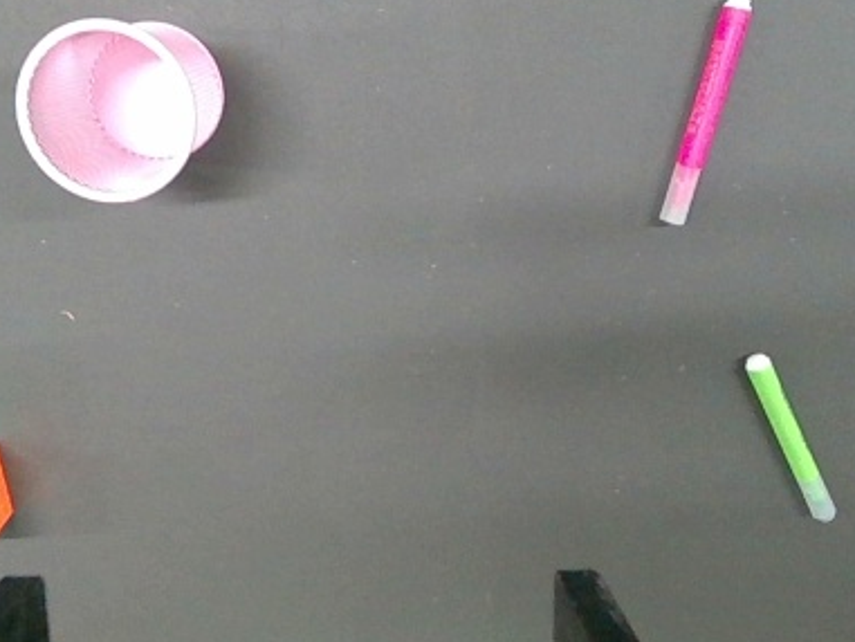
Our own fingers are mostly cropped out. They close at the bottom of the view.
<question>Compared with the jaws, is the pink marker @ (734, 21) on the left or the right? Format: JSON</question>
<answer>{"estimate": "right"}</answer>
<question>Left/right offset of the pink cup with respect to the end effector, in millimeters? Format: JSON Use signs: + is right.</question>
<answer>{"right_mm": -128}</answer>
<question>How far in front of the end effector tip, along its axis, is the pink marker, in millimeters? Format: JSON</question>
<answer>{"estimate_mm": 338}</answer>
